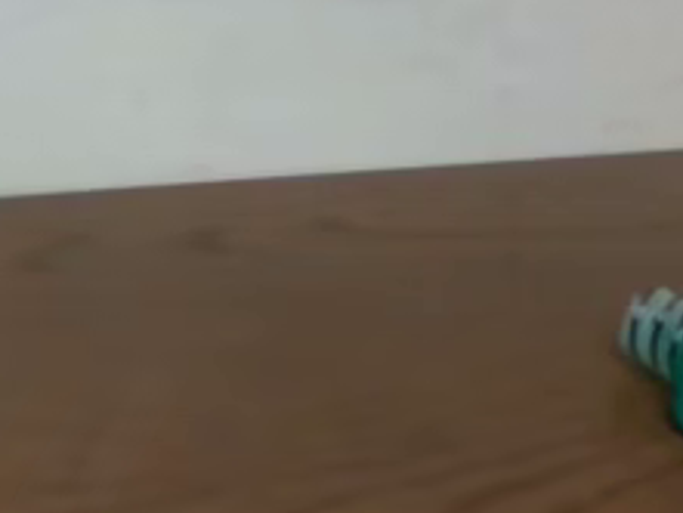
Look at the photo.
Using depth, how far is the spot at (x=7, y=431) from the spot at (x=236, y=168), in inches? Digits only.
10.9

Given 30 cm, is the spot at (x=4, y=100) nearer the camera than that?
nope

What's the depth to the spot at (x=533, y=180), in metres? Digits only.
0.654

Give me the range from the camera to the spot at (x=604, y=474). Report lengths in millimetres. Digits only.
392

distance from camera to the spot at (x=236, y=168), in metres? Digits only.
0.627

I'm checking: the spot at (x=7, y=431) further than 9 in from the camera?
yep

